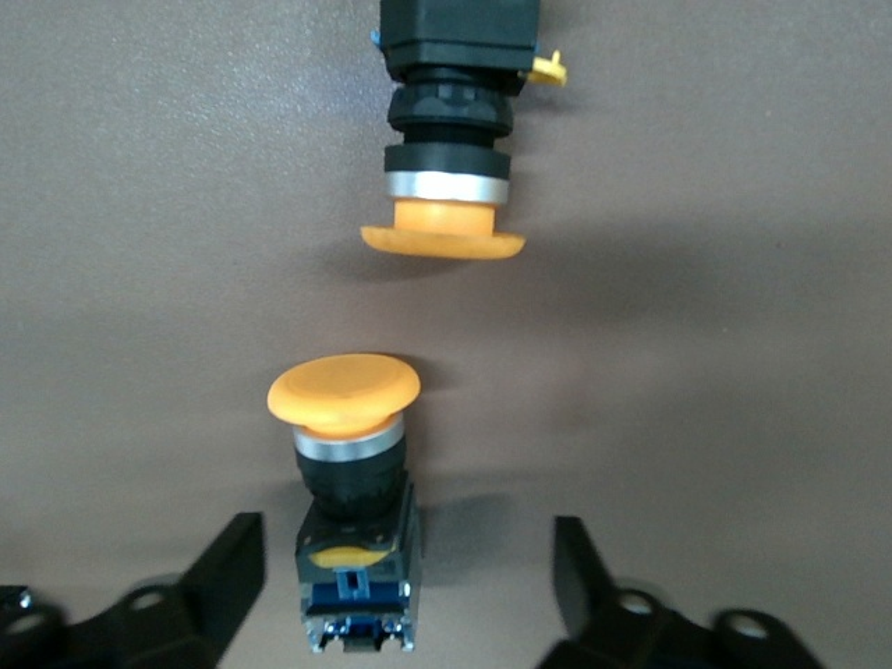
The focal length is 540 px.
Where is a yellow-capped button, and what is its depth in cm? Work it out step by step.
Position in the image: (349, 396)
Edges: (268, 396), (416, 396)
Size in pixels = 416 - 268 = 148 px
Actual size ≈ 3.5 cm
Distance from the camera = focal length * actual size / size in pixels = 540 * 3.5 / 148 = 12.8 cm
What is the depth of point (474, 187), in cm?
11.4
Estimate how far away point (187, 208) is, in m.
0.147
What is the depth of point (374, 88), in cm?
13.7
